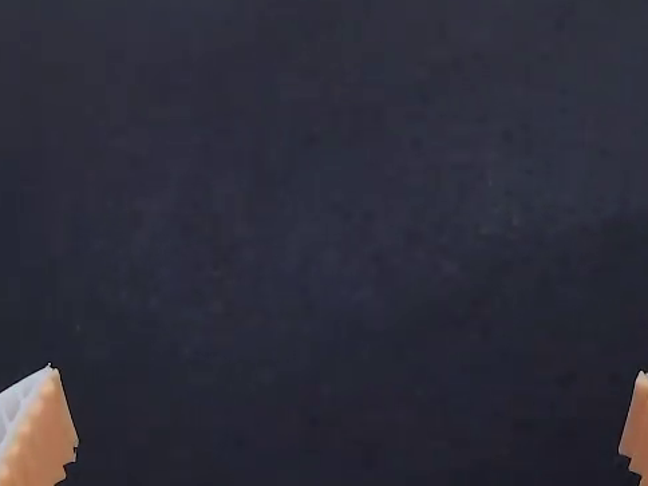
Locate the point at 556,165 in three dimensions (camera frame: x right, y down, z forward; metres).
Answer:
(0.107, -0.036, 0.326)

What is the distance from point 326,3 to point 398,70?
0.224 ft

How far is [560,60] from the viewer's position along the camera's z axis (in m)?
0.358

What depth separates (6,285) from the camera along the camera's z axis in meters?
0.332

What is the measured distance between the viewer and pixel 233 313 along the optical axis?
30.9 centimetres

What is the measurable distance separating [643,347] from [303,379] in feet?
0.461

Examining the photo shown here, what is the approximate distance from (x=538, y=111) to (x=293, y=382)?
0.175m

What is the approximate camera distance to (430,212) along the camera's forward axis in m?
0.321

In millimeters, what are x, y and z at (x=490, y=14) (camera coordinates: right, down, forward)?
(90, -126, 379)

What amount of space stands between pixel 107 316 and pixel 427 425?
14.7 cm

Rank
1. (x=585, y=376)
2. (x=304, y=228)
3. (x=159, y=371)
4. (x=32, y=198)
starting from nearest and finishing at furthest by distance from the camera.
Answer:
(x=585, y=376), (x=159, y=371), (x=304, y=228), (x=32, y=198)

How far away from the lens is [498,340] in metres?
0.288

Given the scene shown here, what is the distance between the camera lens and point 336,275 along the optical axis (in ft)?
1.023

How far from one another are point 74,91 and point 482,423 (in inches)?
11.13

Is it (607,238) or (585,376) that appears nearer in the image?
(585,376)

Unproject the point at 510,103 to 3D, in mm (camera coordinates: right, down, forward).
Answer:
(91, -69, 346)

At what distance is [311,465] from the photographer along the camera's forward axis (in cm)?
27.3

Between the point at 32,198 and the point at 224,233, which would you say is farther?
the point at 32,198

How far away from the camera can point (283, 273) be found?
1.034 ft

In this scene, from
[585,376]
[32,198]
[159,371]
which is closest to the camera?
[585,376]

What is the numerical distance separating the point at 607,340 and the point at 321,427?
0.396ft

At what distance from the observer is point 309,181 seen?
0.337 meters

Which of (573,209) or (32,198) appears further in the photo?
(32,198)
